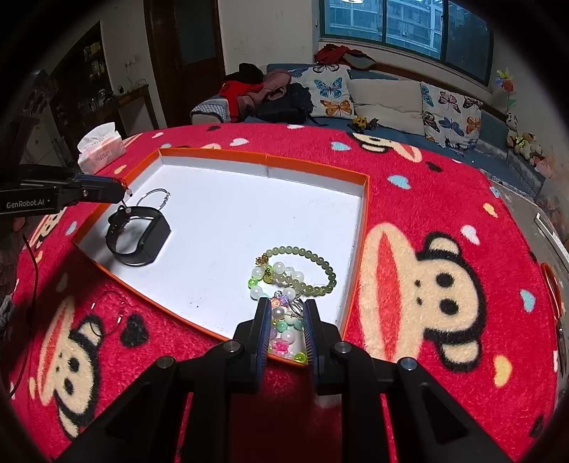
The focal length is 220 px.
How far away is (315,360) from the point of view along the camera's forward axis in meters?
0.072

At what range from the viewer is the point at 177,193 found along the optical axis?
0.244 m

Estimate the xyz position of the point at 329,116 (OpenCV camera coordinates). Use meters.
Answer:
(0.299, -0.872, 1.264)

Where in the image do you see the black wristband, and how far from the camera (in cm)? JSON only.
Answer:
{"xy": [137, 232], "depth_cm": 20.7}

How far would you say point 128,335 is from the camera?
0.139 m

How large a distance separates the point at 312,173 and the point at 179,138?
1.059 ft

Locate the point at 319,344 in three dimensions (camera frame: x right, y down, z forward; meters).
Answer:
(0.013, 0.037, 0.077)

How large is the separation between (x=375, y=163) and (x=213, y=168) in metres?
0.224

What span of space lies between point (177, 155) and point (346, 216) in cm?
24.6

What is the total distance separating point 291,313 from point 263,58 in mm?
2058

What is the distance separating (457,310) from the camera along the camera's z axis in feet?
0.459

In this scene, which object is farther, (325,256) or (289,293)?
(325,256)

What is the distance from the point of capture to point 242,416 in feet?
0.358

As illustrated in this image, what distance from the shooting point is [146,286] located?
6.61 inches

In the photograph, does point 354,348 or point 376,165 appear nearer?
point 354,348

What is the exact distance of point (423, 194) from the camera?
0.234 m

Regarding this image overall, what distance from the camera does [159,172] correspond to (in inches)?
11.00

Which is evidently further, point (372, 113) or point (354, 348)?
point (372, 113)
